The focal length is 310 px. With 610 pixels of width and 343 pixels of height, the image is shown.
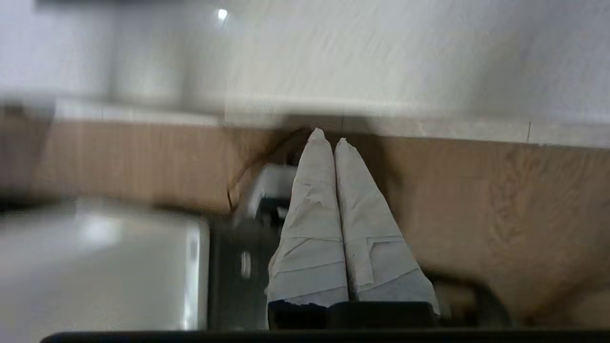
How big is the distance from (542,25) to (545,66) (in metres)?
0.03

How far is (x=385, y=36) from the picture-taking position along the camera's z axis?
271 mm

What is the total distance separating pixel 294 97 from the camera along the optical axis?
1.000ft

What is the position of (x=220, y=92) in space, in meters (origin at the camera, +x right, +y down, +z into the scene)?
(-0.094, -0.088, 0.333)

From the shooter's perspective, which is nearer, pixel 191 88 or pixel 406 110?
pixel 406 110

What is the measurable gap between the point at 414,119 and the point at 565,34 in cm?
12.2

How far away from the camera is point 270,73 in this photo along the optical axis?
0.31 metres

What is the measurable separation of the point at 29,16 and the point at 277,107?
0.38m

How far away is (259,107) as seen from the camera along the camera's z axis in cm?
31.9

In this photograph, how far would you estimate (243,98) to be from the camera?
0.32m

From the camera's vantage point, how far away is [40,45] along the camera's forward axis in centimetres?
40.7

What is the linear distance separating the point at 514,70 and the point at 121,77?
421mm

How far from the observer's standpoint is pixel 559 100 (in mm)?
234

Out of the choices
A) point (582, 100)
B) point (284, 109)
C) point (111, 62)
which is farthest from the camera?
point (111, 62)

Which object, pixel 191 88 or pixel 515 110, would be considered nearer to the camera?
pixel 515 110

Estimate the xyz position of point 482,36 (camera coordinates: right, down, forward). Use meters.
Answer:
(0.142, -0.111, 0.247)

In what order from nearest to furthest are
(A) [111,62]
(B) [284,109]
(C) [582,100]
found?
(C) [582,100] → (B) [284,109] → (A) [111,62]

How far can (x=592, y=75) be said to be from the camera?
22.6cm

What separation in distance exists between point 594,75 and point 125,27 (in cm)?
46.9

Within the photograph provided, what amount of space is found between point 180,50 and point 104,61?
0.12m

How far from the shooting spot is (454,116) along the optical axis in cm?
26.1

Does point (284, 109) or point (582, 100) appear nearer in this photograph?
point (582, 100)

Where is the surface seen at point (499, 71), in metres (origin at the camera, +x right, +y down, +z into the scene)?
(0.155, -0.082, 0.246)
